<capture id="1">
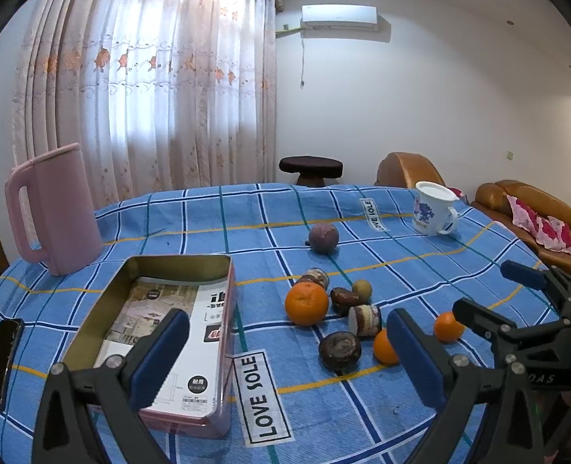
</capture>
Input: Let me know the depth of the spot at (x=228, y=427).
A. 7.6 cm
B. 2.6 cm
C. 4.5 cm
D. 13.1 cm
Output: D
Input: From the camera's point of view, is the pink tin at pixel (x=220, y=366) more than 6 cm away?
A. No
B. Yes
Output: B
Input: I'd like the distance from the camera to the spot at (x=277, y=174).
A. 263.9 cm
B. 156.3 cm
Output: A
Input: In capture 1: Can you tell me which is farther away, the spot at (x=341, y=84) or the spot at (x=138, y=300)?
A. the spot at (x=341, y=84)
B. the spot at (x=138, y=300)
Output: A
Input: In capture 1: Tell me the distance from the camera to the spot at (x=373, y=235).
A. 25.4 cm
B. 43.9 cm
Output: B
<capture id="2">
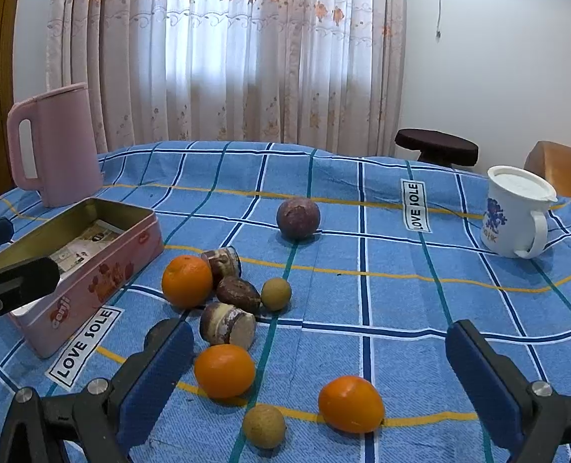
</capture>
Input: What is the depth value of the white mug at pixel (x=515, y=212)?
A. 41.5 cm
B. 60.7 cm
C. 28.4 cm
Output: C
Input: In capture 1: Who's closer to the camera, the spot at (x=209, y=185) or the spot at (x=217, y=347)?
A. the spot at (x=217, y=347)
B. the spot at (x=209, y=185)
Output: A
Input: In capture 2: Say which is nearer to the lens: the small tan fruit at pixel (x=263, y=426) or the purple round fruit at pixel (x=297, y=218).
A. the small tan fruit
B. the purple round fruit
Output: A
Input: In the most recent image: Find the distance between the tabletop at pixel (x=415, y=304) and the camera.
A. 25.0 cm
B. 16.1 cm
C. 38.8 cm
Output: A
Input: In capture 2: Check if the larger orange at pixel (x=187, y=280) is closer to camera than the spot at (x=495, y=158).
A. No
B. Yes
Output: B
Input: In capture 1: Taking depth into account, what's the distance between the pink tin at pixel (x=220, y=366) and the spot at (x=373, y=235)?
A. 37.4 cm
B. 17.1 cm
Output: A
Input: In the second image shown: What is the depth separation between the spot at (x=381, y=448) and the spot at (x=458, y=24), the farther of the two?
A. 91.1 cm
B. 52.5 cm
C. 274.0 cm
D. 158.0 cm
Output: D
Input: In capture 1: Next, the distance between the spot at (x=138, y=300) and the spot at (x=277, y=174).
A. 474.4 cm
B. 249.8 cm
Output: B
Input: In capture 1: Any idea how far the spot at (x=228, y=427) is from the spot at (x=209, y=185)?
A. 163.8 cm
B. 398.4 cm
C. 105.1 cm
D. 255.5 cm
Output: A
